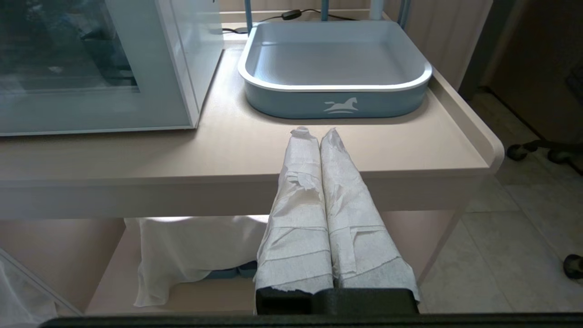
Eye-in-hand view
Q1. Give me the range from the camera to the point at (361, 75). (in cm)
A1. 61.9 cm.

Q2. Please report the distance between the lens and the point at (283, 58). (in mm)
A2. 690 mm.

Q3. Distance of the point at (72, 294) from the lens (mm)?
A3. 720 mm.

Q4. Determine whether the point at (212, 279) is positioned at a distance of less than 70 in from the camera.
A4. Yes.

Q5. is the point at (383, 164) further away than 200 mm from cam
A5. Yes.

